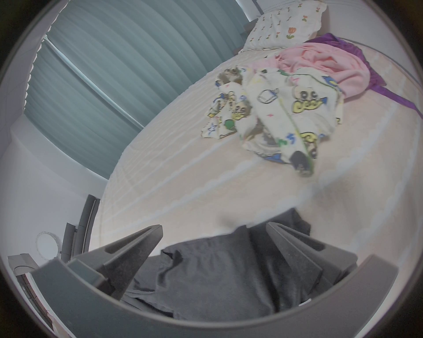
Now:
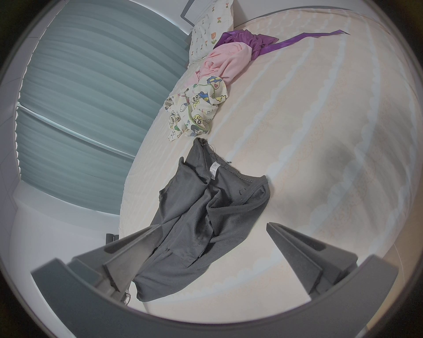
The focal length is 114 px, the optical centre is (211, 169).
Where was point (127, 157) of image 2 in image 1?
[134, 124]
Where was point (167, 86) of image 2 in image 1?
[206, 63]
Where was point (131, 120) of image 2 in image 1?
[153, 87]
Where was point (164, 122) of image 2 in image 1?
[195, 103]
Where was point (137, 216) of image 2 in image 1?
[121, 213]
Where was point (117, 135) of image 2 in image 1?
[132, 97]
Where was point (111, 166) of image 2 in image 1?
[115, 128]
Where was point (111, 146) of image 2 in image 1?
[122, 107]
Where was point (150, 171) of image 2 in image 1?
[155, 162]
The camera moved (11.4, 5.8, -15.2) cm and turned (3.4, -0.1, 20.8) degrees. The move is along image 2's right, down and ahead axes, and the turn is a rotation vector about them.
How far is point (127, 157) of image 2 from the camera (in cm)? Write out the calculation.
Same point in image 1: (134, 124)
Lens distortion: too large to triangulate
Depth by eye ≈ 145.4 cm
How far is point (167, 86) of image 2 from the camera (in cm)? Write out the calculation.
Same point in image 1: (206, 63)
Lens distortion: too large to triangulate
Depth by eye ≈ 118.5 cm
